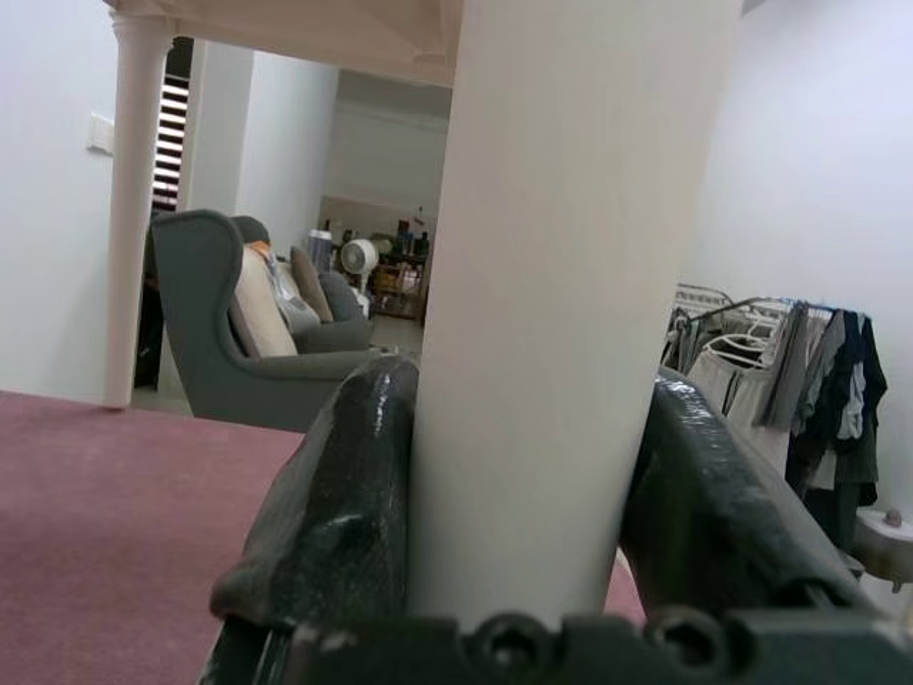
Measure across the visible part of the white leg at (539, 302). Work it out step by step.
Actual size ≈ 2.8 cm
Opposite edges: (431, 287), (666, 320)
Size in pixels = √((666 - 431)² + (320 - 287)²) = 237 px
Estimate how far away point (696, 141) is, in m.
0.07
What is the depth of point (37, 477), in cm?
45.4
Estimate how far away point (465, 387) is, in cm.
6.9
